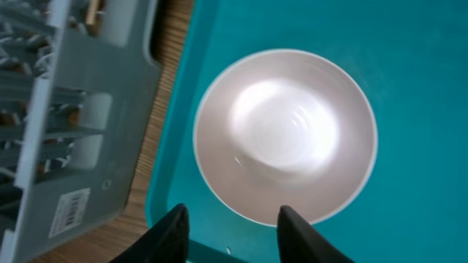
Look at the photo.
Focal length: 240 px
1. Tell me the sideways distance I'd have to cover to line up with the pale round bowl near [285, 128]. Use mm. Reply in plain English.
46 mm to the right.
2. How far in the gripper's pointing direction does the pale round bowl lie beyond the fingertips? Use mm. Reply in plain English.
Something like 116 mm.
